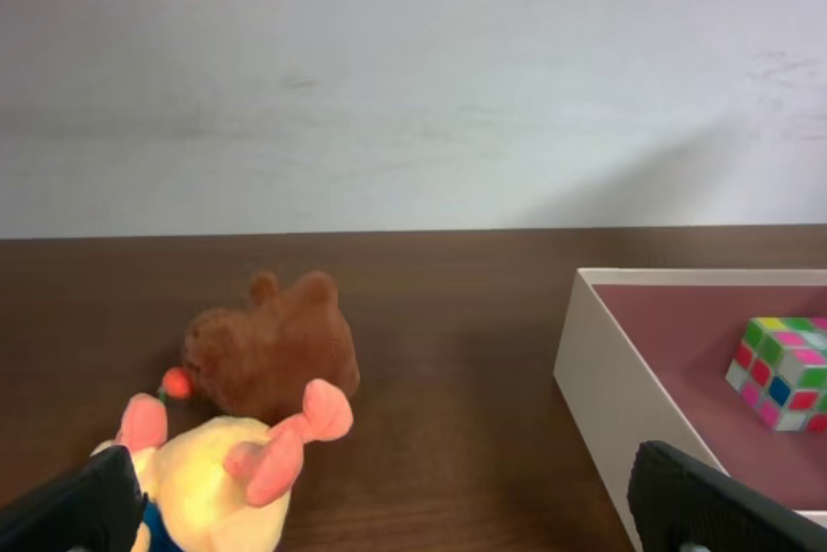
Are my finger tips less than 320 millimetres off from the brown plush located at (x=266, y=348)? Yes or no?
yes

In the left-right direction, how far is the multicoloured puzzle cube located at (x=808, y=375) from the fingers?
261 millimetres right

What is the distance between the camera and the multicoloured puzzle cube located at (x=808, y=375)?
319 millimetres

